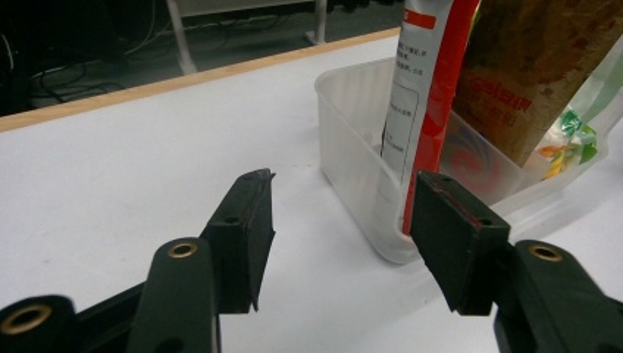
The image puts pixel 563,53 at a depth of 189 mm.
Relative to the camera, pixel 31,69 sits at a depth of 1426 mm.
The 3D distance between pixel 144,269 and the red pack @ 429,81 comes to 227 mm.
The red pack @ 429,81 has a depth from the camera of 149 mm.
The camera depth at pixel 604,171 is 326 mm.
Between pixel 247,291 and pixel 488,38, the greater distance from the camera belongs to pixel 488,38.
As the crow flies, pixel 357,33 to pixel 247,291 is 2140 mm.
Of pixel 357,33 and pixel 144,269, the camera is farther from pixel 357,33.
